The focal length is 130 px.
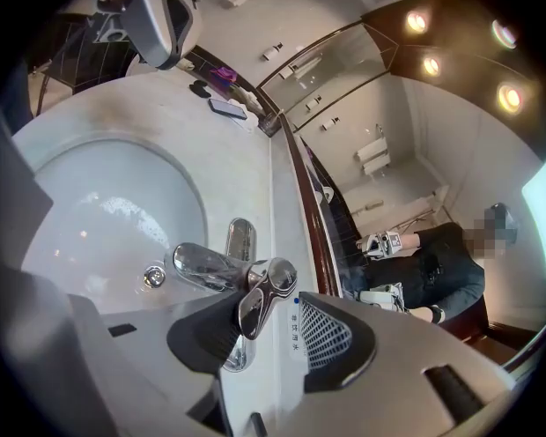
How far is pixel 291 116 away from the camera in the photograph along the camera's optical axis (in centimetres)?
105.5

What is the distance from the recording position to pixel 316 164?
1399mm

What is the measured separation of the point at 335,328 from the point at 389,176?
201.3cm

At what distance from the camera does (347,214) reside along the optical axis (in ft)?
5.333

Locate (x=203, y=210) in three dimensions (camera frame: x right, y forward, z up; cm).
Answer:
(-12.7, 22.8, 1.6)

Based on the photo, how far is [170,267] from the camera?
0.271ft

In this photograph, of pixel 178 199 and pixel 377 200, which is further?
pixel 377 200

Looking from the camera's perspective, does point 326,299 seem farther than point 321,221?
No

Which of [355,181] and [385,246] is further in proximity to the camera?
[355,181]

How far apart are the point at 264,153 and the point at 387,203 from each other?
5.260 feet

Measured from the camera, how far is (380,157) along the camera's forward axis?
1183 mm

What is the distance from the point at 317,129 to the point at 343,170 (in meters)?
0.610

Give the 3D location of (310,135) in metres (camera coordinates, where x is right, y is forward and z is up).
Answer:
(0.366, 1.160, 0.817)

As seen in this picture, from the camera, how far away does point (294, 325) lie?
194 millimetres

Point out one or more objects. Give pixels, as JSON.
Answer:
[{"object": "lever handle", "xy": [261, 297]}]

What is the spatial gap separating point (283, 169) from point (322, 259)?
334 mm

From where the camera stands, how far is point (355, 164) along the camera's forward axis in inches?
53.18

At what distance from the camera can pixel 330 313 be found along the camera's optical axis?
6.6 cm
